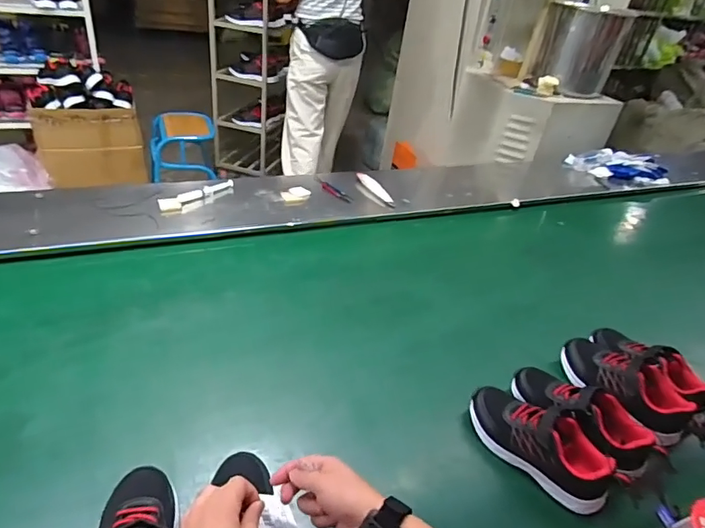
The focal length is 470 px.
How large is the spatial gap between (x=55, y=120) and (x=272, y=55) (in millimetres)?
1099

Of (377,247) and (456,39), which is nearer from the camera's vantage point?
(377,247)

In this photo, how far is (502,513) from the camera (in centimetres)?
60.1

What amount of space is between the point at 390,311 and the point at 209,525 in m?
0.511

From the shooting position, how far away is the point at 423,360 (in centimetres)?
75.0

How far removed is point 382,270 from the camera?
1.008 m

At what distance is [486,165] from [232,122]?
1312 mm

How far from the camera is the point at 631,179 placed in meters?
1.438

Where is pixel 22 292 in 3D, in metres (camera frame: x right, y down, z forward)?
(-0.528, 0.045, 0.725)

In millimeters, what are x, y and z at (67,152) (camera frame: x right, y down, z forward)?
(-1086, -421, 1761)

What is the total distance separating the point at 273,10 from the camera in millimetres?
2049

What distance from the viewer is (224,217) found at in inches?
39.63

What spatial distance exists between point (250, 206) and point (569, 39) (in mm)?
1097

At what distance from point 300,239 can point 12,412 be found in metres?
0.592

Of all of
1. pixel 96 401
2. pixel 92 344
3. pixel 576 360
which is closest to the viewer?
pixel 96 401

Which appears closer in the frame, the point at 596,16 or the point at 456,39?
the point at 596,16

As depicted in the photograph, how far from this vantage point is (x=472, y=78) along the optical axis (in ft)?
5.420

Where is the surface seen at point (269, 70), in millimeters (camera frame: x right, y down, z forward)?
(-376, -868, 2153)

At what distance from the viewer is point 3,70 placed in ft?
6.487

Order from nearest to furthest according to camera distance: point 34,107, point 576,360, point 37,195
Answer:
point 576,360
point 37,195
point 34,107

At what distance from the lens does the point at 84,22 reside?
190.5 cm

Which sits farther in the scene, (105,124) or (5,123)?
(5,123)

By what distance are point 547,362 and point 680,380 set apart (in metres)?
0.182
